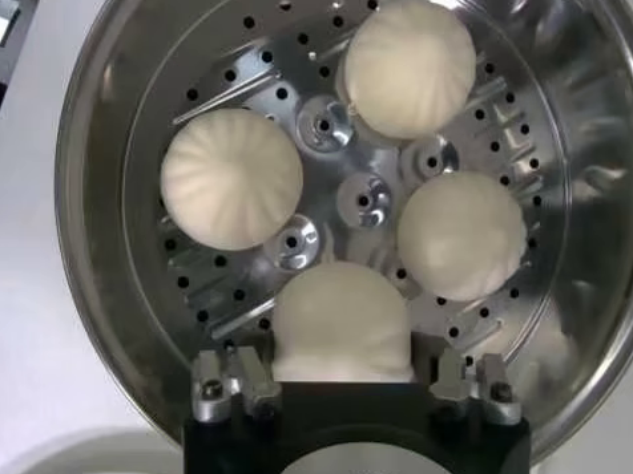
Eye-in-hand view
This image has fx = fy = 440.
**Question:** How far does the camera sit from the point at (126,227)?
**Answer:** Around 240 mm.

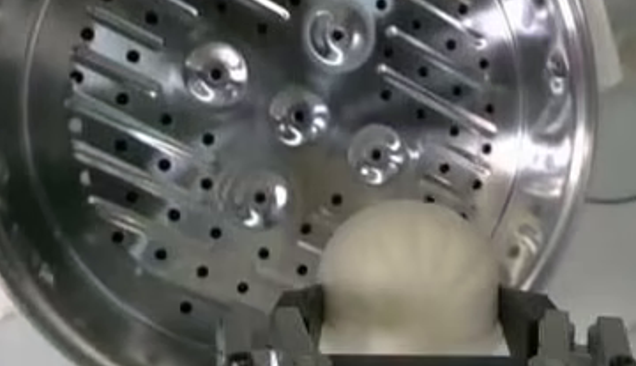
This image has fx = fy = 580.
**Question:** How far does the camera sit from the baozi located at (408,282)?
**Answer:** Around 223 mm.

